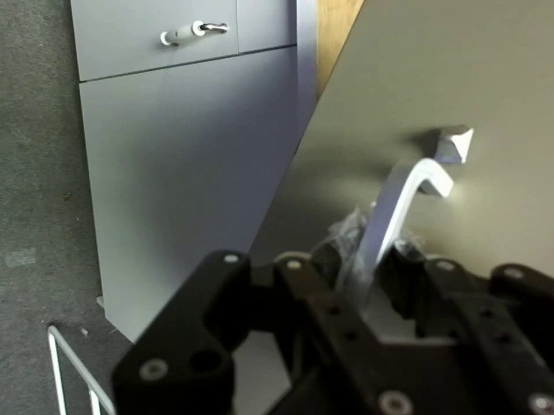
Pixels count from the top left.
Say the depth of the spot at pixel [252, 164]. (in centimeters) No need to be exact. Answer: 53 centimeters.
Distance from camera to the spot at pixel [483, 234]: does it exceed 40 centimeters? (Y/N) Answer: N.
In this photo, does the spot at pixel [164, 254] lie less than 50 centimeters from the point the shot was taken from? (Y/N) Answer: N.
